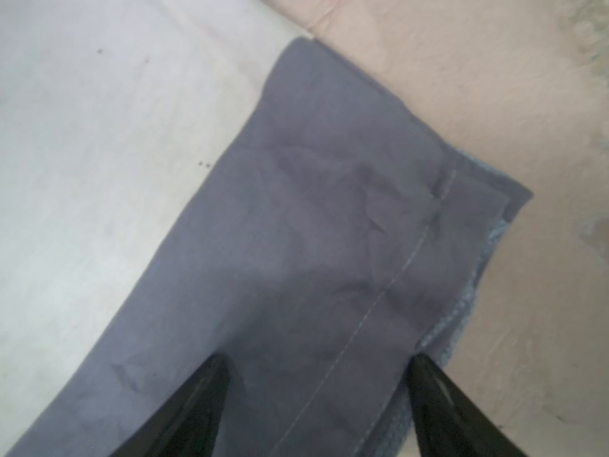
[request] nearer the camera? point column 159, row 440 or point column 544, row 89
Reply in plain English.
[reply] point column 159, row 440
[request] distance from camera to point column 600, row 57? Measure in centimetres. No need to be exact. Reply in plain English.
[reply] About 11 centimetres from the camera.
[request] what depth is point column 161, row 91 at
Measure in centimetres. No need to be exact. Reply in plain English.
[reply] 11 centimetres.
[request] How far is point column 441, row 117 from where the picture was taken? Measure in centimetres. No need to be exact. Reply in plain English.
[reply] Approximately 11 centimetres.
